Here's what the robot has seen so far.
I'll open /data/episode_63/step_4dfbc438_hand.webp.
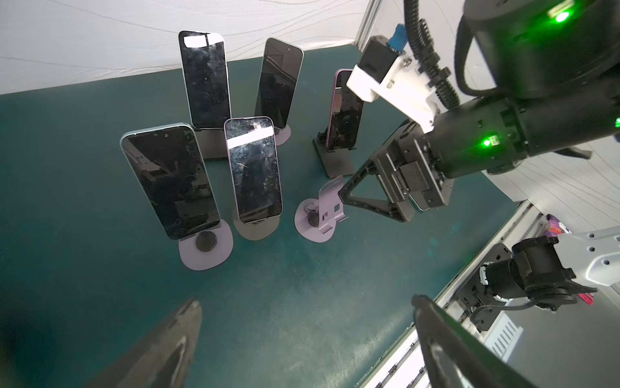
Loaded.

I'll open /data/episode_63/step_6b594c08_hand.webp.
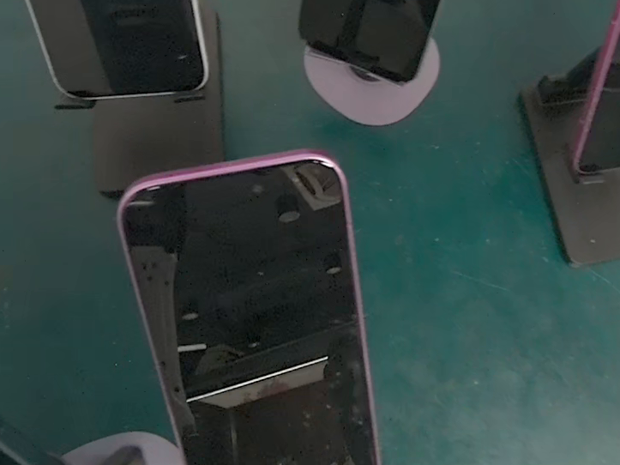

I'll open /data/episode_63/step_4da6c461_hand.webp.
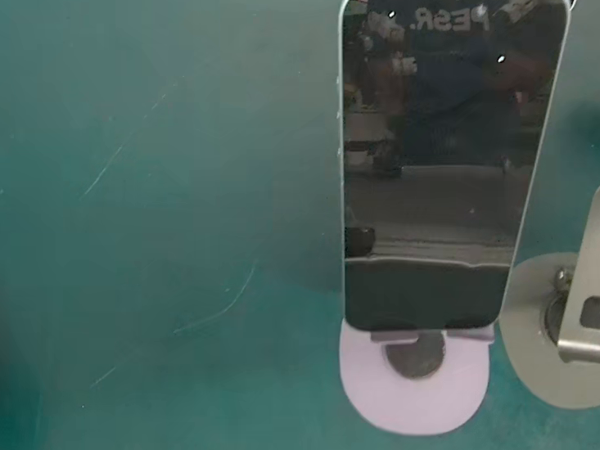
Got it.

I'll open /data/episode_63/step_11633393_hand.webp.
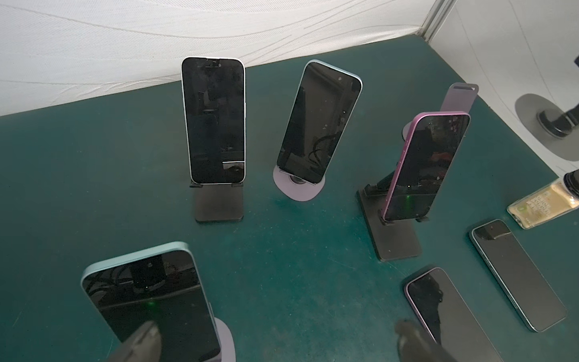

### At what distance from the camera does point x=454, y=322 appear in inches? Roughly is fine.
15 in, roughly.

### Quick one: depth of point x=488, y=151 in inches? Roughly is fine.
Depth: 22 in.

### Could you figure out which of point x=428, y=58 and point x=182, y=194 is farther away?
Looks like point x=428, y=58.

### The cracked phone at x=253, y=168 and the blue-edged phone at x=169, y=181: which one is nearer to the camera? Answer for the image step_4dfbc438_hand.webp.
Looks like the blue-edged phone.

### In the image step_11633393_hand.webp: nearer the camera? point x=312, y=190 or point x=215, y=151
Pretty sure it's point x=215, y=151.

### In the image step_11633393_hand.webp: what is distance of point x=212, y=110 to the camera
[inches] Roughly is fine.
I'd say 13 in.

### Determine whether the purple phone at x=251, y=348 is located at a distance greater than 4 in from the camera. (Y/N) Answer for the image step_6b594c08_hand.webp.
Y

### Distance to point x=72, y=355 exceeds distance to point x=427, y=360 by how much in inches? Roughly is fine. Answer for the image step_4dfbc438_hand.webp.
About 7 in further away.

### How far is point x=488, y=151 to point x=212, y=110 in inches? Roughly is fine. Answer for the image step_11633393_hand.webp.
21 in

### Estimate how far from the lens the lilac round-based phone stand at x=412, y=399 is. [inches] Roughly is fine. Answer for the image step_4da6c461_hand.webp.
Its depth is about 12 in.

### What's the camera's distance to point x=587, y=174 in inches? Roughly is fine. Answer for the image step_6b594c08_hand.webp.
Depth: 12 in.

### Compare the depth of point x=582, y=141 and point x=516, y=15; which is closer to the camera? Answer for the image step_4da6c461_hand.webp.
Point x=516, y=15 is nearer the lens.

